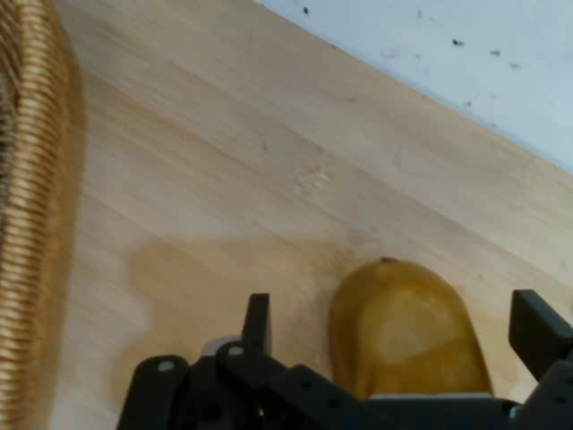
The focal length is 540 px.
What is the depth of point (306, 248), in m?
0.24
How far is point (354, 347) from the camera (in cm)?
18.2
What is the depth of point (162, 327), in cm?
23.2
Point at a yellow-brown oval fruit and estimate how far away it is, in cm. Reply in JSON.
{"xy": [407, 331], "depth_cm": 17.8}
